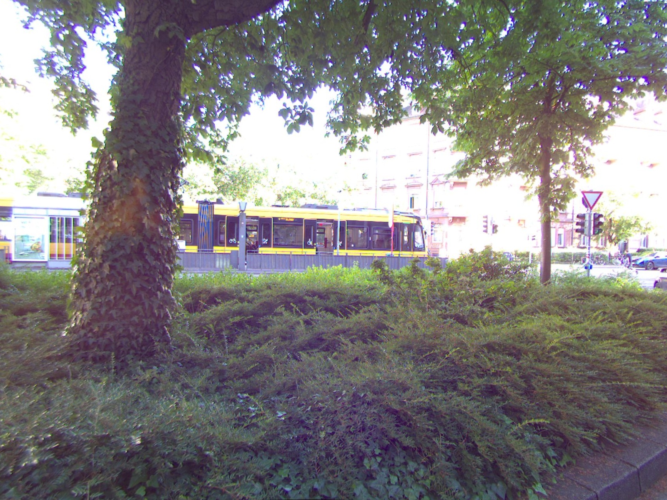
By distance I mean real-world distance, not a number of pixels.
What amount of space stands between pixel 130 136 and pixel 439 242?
45021 millimetres

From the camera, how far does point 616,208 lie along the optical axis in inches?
1740

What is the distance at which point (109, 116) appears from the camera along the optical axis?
127 inches

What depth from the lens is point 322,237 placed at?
24.6 meters

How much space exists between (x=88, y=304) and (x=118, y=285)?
255 millimetres

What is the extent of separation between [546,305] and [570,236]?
5020 cm

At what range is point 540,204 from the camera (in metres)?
9.87

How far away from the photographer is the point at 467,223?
4523 centimetres

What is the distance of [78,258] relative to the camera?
10.4 ft

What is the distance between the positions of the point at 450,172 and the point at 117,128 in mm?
10594

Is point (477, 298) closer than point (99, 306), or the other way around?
point (99, 306)

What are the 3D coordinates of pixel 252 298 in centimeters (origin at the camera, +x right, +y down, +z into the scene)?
(-104, 59, 520)

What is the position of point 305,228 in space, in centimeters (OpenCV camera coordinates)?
(-152, -110, 2218)

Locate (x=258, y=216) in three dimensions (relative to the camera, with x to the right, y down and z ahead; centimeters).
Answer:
(-402, -171, 2157)

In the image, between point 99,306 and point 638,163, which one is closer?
point 99,306

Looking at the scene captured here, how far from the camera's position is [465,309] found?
16.3ft

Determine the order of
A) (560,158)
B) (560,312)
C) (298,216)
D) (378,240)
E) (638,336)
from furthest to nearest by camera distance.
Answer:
(378,240) > (298,216) > (560,158) > (560,312) > (638,336)

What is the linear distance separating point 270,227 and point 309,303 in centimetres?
1702

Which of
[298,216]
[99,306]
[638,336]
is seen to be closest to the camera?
[99,306]

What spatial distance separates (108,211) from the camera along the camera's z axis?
319 centimetres

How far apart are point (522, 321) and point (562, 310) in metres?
0.70

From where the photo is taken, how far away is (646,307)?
5.44 m

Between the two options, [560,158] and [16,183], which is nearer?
[560,158]
